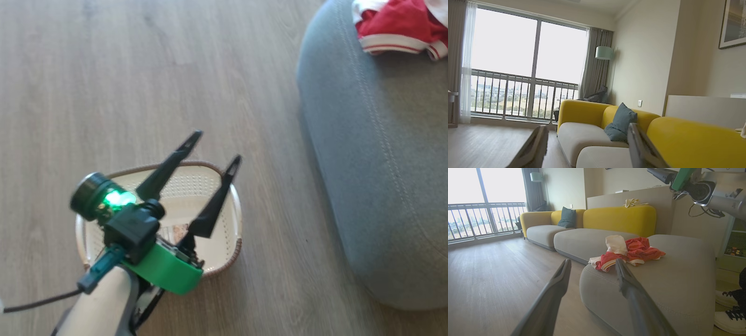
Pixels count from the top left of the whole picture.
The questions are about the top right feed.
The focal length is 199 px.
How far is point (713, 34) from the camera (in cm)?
161.1
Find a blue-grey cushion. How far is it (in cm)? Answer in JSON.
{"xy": [621, 128], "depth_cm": 167.9}
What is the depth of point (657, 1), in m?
2.082
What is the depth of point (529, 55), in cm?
333.9
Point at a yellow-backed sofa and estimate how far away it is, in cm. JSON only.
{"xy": [731, 154], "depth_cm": 87.9}
